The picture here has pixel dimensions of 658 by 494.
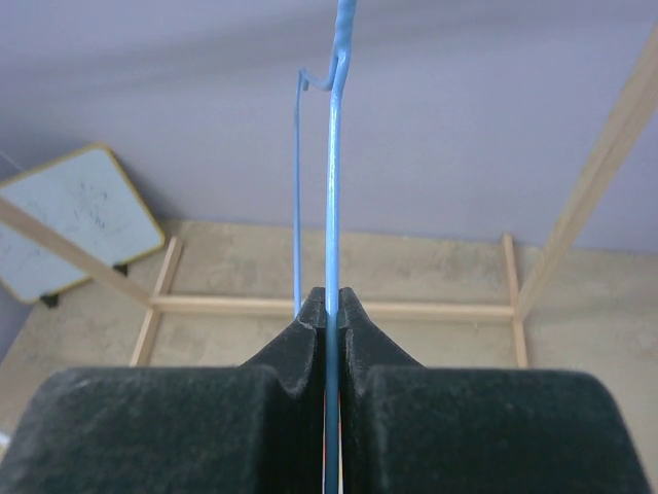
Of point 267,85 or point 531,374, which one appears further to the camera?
point 267,85

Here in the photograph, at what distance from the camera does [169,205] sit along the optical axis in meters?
0.797

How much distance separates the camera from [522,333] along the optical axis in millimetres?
561

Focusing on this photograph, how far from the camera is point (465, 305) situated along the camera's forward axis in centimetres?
58.9

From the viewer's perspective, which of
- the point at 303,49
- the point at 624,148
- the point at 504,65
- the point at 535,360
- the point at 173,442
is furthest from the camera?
the point at 535,360

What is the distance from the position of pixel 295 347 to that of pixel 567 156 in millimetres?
515

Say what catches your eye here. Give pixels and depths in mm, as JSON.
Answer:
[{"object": "wall", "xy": [463, 103], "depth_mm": 460}]

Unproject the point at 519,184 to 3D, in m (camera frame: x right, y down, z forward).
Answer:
(0.250, -0.092, 0.547)

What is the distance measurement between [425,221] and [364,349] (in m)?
0.596

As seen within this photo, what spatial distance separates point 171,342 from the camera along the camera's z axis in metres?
0.686

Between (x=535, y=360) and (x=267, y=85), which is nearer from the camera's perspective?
(x=267, y=85)

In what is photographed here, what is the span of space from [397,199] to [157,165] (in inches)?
16.21

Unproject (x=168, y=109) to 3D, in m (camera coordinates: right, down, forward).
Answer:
(-0.240, -0.204, 0.572)

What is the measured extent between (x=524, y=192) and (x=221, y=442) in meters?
0.601

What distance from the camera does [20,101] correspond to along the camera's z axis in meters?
0.625

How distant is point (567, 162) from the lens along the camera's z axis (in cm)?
49.6

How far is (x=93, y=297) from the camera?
0.766 m

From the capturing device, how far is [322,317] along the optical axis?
4.35 inches
